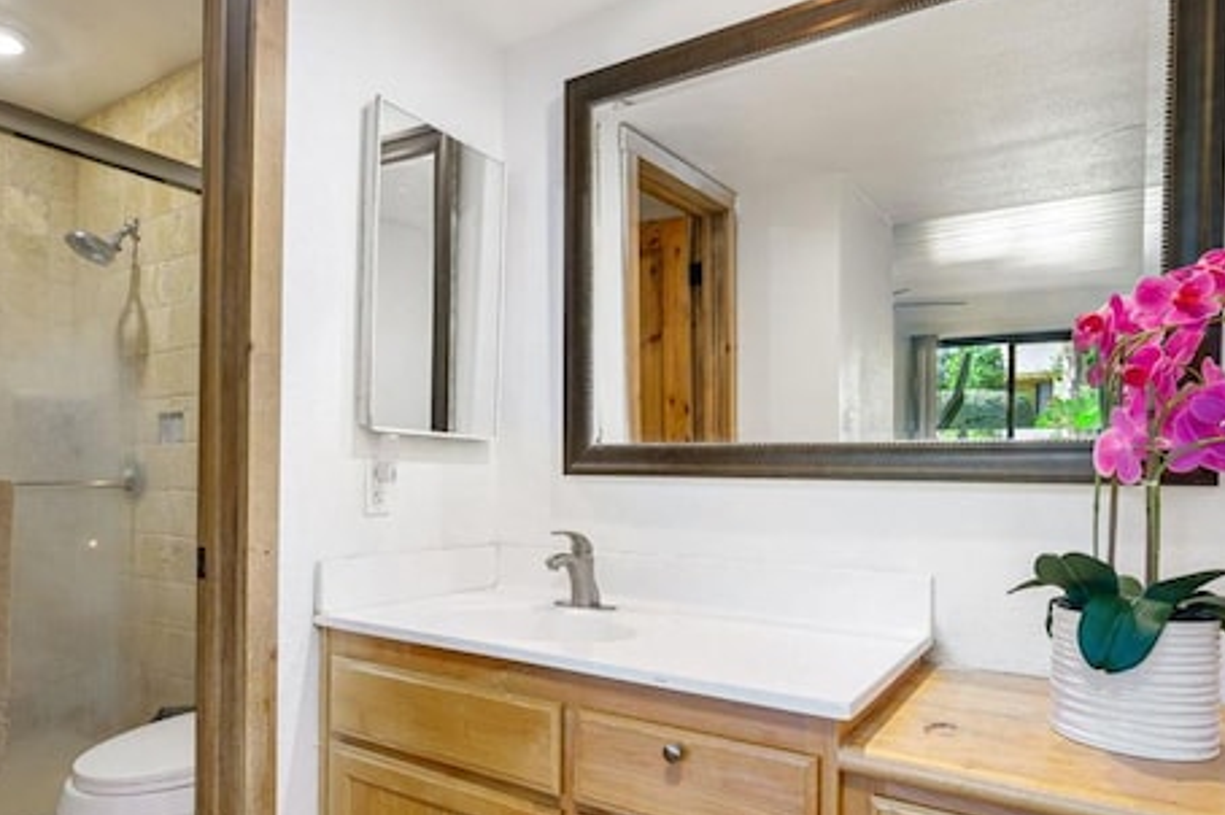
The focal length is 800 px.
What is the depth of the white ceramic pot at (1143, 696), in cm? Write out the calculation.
Edge pixels: (1048, 683), (1221, 683)
Actual size: about 21.7 cm
Size in pixels = 1221 - 1048 = 173 px
Distance from the camera = focal length * actual size / size in pixels = 800 * 21.7 / 173 = 100.3 cm
